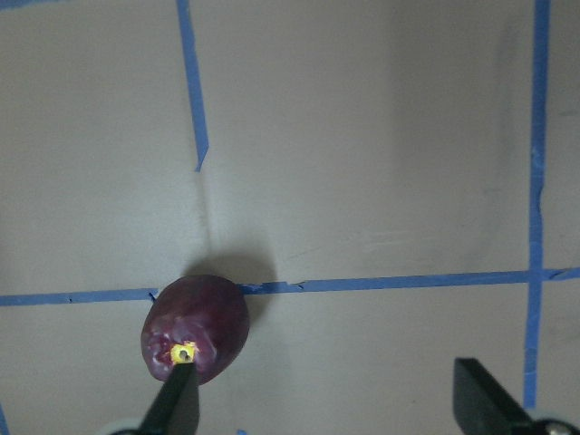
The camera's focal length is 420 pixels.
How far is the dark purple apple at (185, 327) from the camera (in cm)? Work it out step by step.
Physical size ~ 7.3 cm
Edge pixels: (144, 324), (248, 333)
Size in pixels = sqrt((248 - 144)**2 + (333 - 324)**2) = 104 px
Distance = focal length * physical size / size in pixels = 420 * 7.3 / 104 = 29.5 cm
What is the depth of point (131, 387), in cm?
37.7
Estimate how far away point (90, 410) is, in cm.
38.8
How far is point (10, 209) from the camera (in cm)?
34.6
